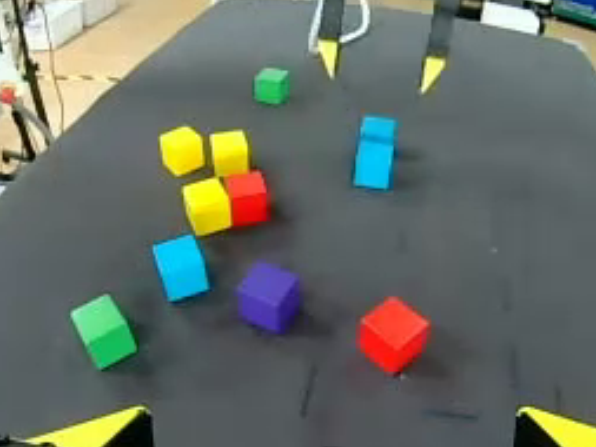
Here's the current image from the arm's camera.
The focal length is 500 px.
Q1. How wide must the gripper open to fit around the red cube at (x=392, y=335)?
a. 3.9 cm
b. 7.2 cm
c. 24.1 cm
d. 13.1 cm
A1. a

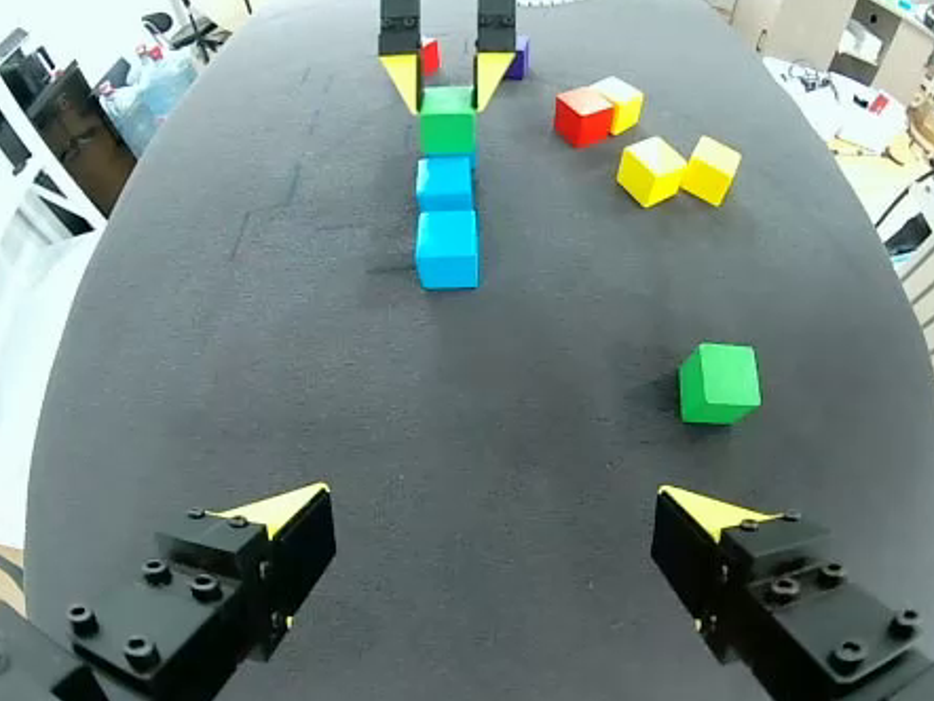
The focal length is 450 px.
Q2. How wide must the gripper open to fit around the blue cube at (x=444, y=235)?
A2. 3.1 cm

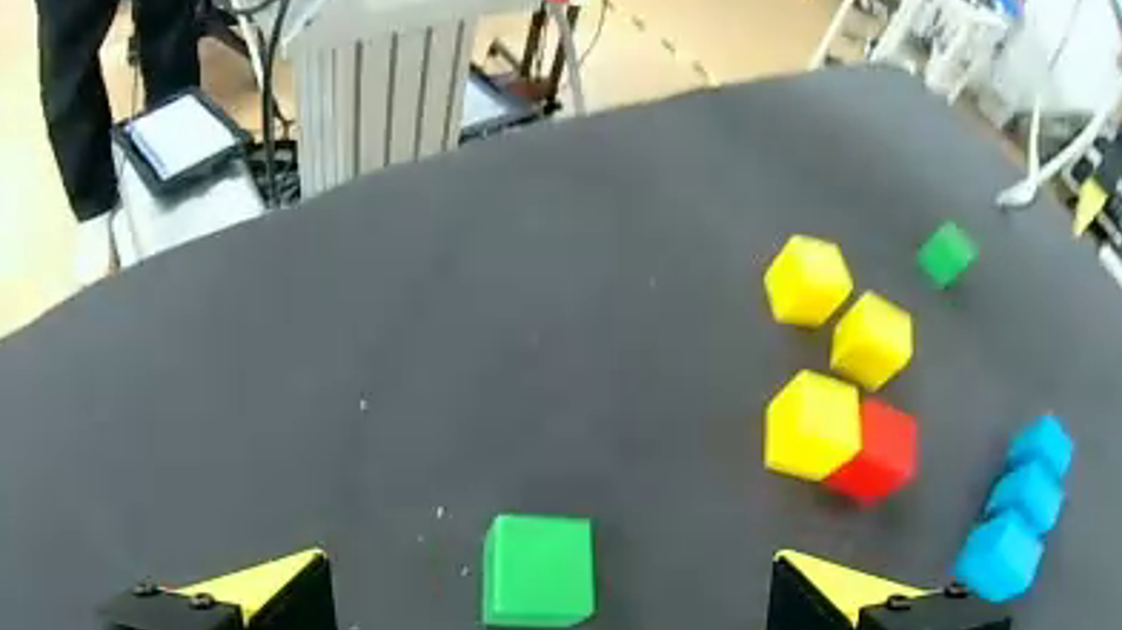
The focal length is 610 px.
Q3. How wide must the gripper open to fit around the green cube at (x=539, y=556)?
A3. 3.1 cm

